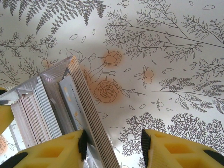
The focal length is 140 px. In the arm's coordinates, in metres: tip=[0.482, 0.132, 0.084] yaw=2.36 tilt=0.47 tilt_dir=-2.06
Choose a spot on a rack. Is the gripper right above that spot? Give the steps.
Rack: at (35, 91)
Going straight down, the gripper lands at: (122, 114)
Error right in the image ≈ -0.064 m
Error up in the image ≈ 0.031 m
Image right, in the arm's axes = (cos(yaw), sin(yaw)) = (cos(2.36), sin(2.36)) = (-0.710, 0.704)
Image up, in the arm's axes = (-sin(yaw), cos(yaw)) = (-0.704, -0.710)
Move = error right × image right + error up × image up = -0.064 × (-0.710, 0.704) + 0.031 × (-0.704, -0.710) = (0.024, -0.067) m
New position = tip + move = (0.482, 0.132) + (0.024, -0.067) = (0.506, 0.065) m
Length of the move = √(0.024² + (-0.067)²) = 0.071 m
Lined up (within 0.02 m)? 0.071 ≥ 0.02, so no
